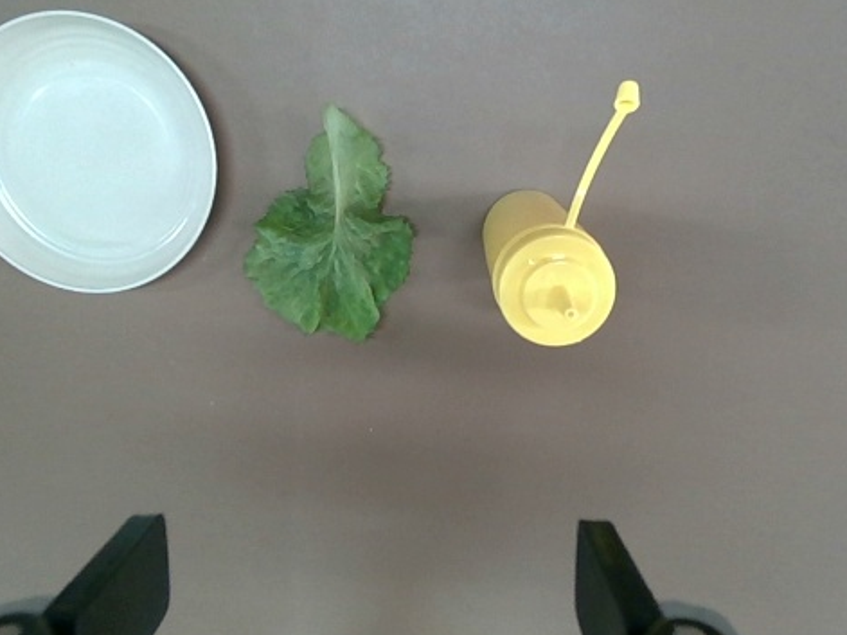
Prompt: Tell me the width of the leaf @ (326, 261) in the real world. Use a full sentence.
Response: The span of the leaf @ (326, 261) from edge to edge is 11.2 centimetres.

